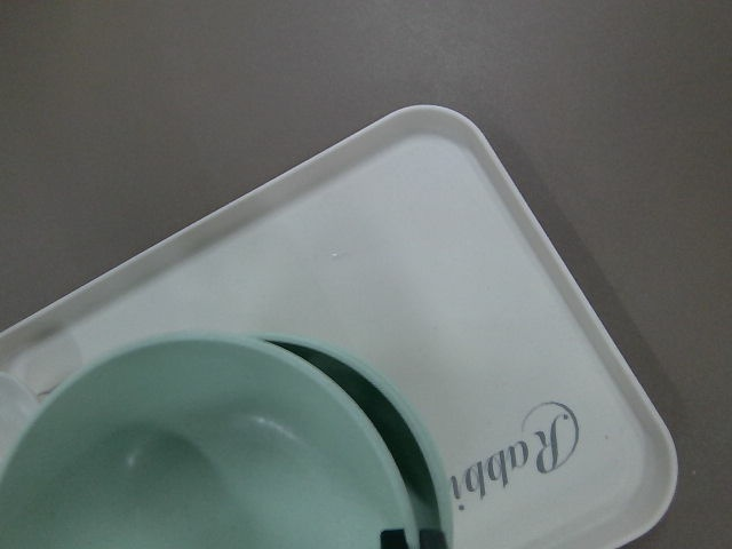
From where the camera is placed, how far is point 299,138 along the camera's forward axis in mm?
285

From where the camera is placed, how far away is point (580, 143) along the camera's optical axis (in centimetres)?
26.2

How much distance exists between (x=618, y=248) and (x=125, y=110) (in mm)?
276

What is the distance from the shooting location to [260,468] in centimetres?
19.7

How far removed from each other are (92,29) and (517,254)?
0.281 meters

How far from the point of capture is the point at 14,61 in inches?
12.65

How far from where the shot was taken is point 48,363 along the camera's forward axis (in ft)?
0.932

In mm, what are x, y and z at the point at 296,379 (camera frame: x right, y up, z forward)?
(-24, -36, 178)

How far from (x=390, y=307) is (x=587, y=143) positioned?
0.414 ft

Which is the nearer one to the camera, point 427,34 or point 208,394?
point 208,394

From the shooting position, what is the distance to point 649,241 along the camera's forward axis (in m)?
0.249

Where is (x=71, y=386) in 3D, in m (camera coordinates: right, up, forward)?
(-0.098, -0.038, 0.175)

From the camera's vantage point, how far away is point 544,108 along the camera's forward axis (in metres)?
0.267

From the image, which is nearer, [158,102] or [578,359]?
[578,359]

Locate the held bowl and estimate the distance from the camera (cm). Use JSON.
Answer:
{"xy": [195, 459], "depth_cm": 19.8}

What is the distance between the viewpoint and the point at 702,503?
0.748 ft

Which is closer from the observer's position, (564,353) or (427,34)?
(564,353)

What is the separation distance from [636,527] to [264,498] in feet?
0.514
